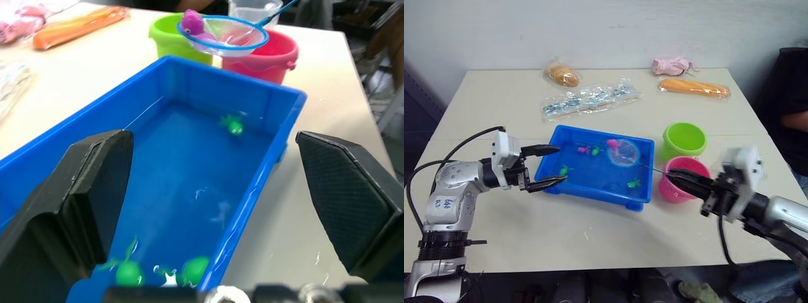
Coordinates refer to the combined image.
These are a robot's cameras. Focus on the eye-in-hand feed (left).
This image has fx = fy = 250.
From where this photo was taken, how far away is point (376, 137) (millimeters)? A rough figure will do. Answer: 341mm
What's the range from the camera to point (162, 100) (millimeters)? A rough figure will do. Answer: 342mm
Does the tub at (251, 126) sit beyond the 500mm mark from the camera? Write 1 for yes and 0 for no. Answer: 0
